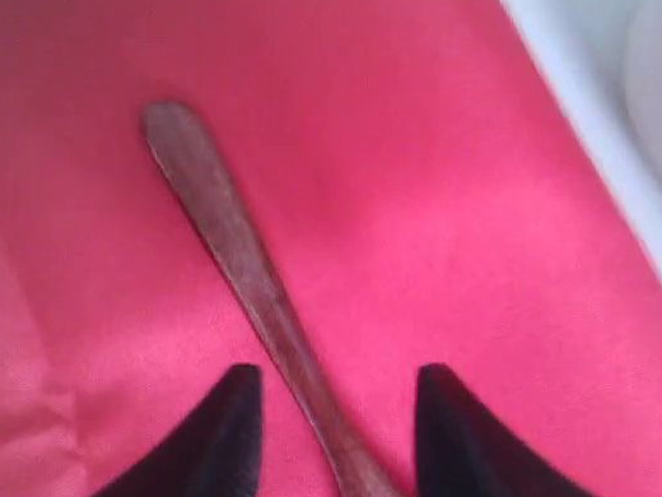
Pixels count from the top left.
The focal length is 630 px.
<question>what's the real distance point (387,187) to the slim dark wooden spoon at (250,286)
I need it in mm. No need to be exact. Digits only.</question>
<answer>42</answer>
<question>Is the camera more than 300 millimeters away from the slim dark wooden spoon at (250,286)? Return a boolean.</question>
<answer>false</answer>
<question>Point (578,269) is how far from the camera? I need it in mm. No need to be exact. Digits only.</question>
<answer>154</answer>
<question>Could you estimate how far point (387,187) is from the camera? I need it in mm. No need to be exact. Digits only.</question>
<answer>157</answer>
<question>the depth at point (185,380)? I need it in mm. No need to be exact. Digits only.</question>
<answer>148</answer>
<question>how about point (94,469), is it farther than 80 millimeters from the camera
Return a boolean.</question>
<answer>true</answer>
